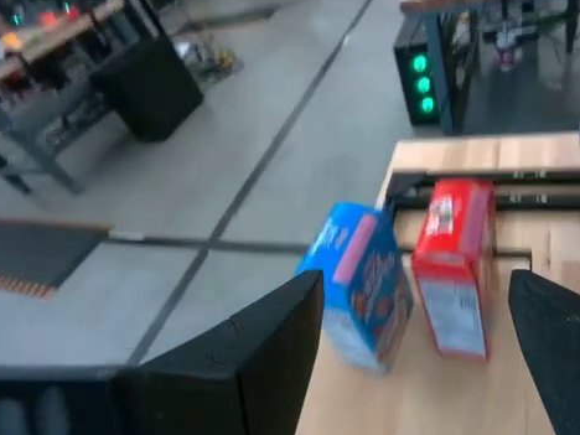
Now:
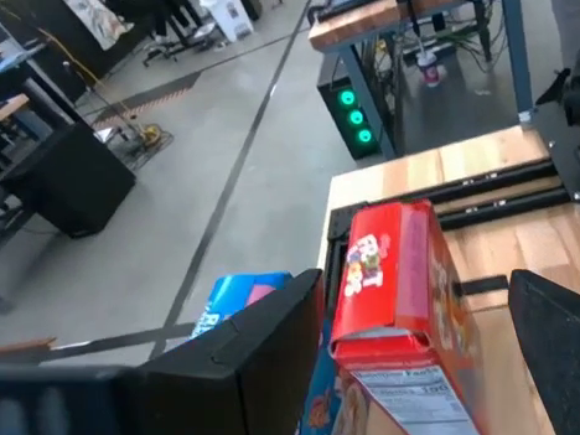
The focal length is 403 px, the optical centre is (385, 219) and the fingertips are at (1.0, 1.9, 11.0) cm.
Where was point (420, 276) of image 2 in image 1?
[476, 237]
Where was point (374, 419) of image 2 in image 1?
[412, 324]
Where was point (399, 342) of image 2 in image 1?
[458, 268]
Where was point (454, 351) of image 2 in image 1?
[485, 290]
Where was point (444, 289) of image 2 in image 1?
[486, 249]
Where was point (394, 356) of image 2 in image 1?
[449, 275]
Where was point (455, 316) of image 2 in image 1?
[492, 267]
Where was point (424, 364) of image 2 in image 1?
[467, 285]
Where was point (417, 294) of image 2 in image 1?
[476, 243]
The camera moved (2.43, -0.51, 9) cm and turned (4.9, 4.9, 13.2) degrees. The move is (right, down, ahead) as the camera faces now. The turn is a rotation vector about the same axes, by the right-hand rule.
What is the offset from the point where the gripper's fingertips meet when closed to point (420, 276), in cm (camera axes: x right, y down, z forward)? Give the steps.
In image 1: (476, 237)
Lens distortion: small
Corrected for the turn = (476, 237) rotated by (-4.9, -4.9, -13.2) degrees = (447, 254)
Parallax in x = 447 - 420 = 27 px
Pixels from centre = 447 - 385 = 62 px
Depth = (focal length * move right - pixels from centre * move ahead) / parallax = (403 * 2.43 - 62 * 9) / 27 = (979.29 - 558) / 27 = 421.29 / 27 = 15.6 cm
Right of the camera = (x - centre x) * depth / focal length = (420 - 385) * 15.6 / 403 = 1.4 cm
Down from the camera = (y - centre y) * depth / focal length = (276 - 219) * 15.6 / 403 = 2.2 cm
Offset = (right, down, depth) - fingertips = (1.4, 2.2, 15.6) - (1.0, 1.9, 11.0) = (0.4, 0.3, 4.6) cm
Between the fingers? no
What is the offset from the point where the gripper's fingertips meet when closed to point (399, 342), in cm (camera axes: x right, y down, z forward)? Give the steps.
In image 1: (458, 268)
Lens distortion: small
Corrected for the turn = (458, 268) rotated by (-4.9, -4.9, -13.2) degrees = (437, 288)
Parallax in y = 288 - 342 = -54 px
Pixels from centre = 288 - 219 = 69 px
Depth = (focal length * move down - pixels from centre * move ahead) / parallax = (403 * (-0.51) - 69 * 9) / (-54) = (-205.53 - 621) / (-54) = -826.53 / (-54) = 15.3 cm
Right of the camera = (x - centre x) * depth / focal length = (399 - 385) * 15.3 / 403 = 0.5 cm
Down from the camera = (y - centre y) * depth / focal length = (342 - 219) * 15.3 / 403 = 4.7 cm
Offset = (right, down, depth) - fingertips = (0.5, 4.7, 15.3) - (1.0, 1.9, 11.0) = (-0.5, 2.8, 4.3) cm
Between the fingers? no
